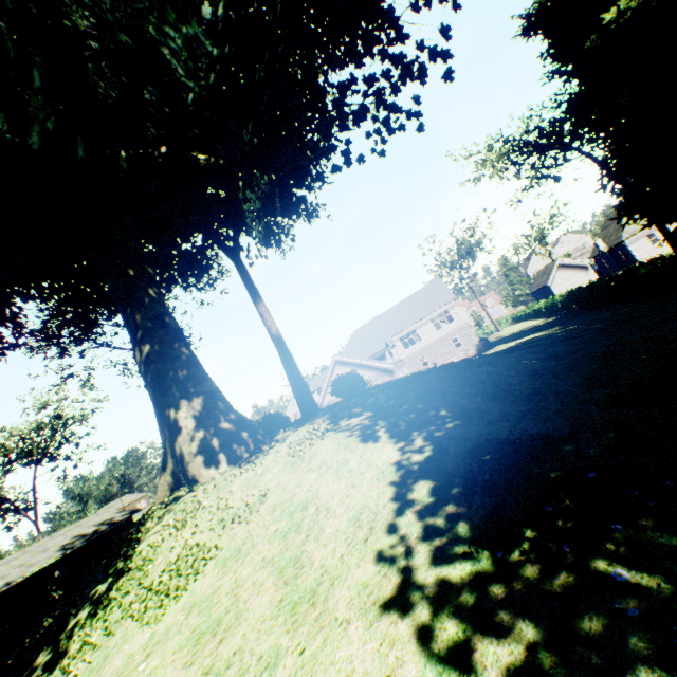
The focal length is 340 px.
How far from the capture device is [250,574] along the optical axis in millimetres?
5375

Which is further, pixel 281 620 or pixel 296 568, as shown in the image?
pixel 296 568

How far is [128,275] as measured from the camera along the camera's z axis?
39.1 ft

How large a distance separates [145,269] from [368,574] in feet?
40.7

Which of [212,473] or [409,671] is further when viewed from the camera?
[212,473]

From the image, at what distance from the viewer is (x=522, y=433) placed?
572 centimetres

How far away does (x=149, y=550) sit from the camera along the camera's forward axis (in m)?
8.05

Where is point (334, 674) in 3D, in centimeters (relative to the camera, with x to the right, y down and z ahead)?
(-3, 301, 303)

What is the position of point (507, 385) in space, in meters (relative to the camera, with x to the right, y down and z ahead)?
(4.09, 1.14, 8.20)

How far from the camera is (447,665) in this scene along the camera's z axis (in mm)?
2674

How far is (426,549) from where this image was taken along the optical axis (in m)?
4.02

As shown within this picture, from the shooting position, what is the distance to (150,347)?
11695mm

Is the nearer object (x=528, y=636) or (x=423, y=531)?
(x=528, y=636)

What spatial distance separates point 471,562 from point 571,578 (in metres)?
0.96

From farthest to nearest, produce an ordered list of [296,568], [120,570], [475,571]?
[120,570] > [296,568] > [475,571]

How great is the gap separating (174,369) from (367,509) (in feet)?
29.0

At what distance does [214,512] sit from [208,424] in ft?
12.8

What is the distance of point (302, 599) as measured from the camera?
4.30 m

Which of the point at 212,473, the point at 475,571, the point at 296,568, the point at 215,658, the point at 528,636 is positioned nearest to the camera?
the point at 528,636

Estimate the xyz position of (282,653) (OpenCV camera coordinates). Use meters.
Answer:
(-0.59, 3.33, 3.58)

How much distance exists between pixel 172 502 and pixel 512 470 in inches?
407

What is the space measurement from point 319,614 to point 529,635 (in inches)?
90.5

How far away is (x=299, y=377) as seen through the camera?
52.7ft
